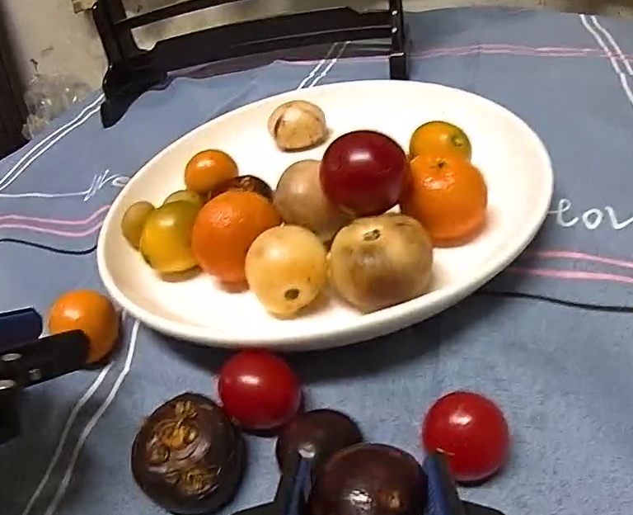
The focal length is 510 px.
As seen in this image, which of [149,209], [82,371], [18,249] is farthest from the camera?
[18,249]

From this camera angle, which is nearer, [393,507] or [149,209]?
[393,507]

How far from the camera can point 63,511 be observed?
179mm

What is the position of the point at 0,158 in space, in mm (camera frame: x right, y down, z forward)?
(-1025, -360, 1400)

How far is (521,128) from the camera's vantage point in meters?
0.274

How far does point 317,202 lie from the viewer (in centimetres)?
24.4

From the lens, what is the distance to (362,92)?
1.199ft

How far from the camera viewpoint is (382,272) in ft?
0.669

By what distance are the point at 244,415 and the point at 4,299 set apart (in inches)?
9.38

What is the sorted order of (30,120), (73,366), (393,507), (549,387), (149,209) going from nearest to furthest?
(393,507) < (549,387) < (73,366) < (149,209) < (30,120)

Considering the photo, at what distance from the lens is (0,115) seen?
4.440ft

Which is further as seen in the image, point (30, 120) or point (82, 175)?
point (30, 120)

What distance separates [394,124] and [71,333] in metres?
0.250

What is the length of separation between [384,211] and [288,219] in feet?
0.159

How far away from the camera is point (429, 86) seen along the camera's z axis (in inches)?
13.47

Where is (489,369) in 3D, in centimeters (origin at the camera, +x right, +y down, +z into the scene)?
(6.9, 4.3, 18.9)

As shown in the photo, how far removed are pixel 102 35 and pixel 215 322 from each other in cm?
48.0

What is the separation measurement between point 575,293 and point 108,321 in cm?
22.3

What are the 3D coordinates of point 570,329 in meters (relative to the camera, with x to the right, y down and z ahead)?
(0.108, 0.028, 0.196)

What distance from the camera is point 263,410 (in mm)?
181

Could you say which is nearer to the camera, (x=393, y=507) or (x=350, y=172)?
(x=393, y=507)

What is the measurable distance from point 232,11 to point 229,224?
3.753ft

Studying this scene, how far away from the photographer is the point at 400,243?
20.7 cm
